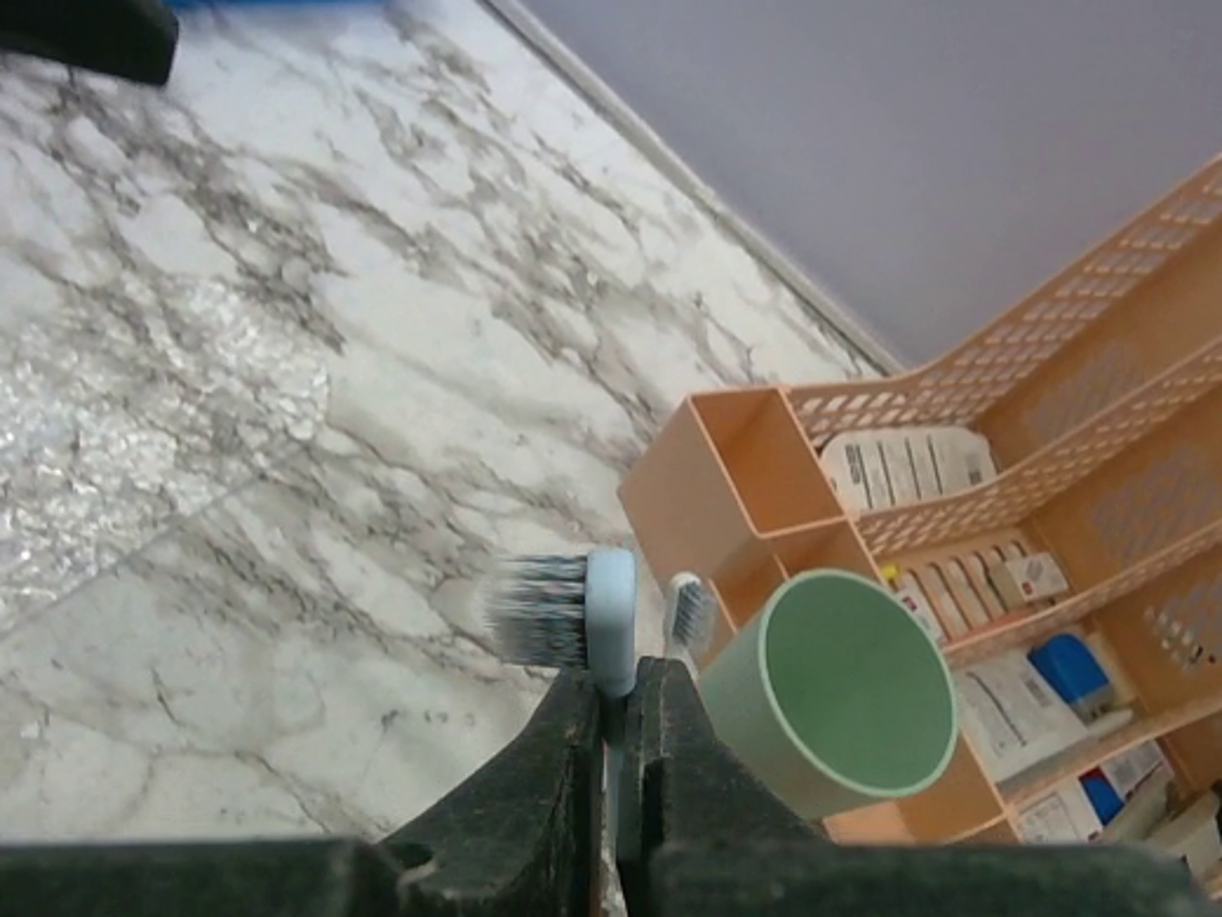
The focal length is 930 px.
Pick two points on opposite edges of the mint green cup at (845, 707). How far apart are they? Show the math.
Real span ≈ 8.5 cm
Endpoints: (754, 616), (924, 786)
Apparent span = √((924 - 754)² + (786 - 616)²) = 240 px
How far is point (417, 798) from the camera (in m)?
0.393
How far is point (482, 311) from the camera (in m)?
0.542
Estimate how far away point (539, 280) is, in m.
0.578
